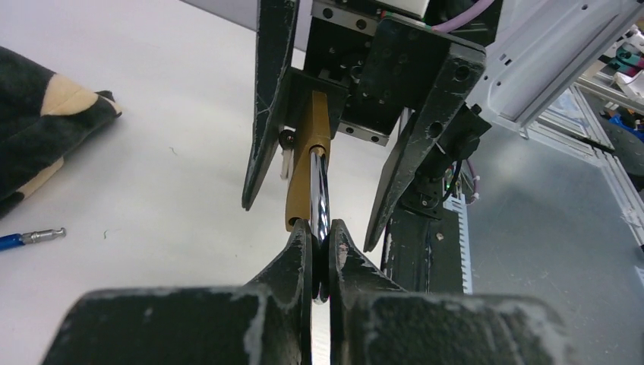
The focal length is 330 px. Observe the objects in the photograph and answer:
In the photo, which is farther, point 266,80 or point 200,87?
point 200,87

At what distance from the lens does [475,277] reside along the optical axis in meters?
0.455

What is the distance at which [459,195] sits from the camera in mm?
554

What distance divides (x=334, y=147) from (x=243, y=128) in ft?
0.478

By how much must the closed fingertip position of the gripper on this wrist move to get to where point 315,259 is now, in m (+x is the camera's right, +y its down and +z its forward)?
(-0.001, 0.003, -0.054)

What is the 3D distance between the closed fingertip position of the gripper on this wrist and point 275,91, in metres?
0.083

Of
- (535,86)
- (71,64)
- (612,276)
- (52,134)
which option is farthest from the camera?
(535,86)

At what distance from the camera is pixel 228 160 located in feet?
1.480

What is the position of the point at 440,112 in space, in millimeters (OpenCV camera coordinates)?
(63, -40, 182)

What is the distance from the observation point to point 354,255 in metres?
0.098

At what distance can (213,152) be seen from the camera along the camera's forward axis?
0.452 meters

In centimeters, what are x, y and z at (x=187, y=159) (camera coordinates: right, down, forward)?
(-18.4, -3.2, 43.2)

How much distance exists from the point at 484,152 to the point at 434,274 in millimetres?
334

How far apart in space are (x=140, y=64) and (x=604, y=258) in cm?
84.8

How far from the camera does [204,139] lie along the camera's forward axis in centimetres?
46.1

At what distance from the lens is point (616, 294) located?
0.520m

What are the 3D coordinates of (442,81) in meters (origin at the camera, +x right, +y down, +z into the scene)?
(0.061, -0.054, 0.175)

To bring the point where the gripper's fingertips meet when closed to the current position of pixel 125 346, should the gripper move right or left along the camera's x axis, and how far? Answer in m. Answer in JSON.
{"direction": "left", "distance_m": 0.017}

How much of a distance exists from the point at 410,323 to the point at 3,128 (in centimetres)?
40.1

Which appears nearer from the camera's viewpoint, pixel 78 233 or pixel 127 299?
pixel 127 299

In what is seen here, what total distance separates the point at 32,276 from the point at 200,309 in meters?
0.380

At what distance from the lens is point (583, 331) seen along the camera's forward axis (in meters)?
0.454

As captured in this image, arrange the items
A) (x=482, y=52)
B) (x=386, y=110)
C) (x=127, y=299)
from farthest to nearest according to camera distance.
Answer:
(x=386, y=110) → (x=482, y=52) → (x=127, y=299)

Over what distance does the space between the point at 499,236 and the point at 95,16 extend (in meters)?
0.766

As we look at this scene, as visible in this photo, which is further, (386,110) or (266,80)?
(386,110)

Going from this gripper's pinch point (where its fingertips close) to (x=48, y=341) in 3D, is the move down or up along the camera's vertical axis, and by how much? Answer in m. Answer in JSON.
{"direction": "down", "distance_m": 0.115}

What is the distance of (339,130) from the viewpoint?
247 millimetres
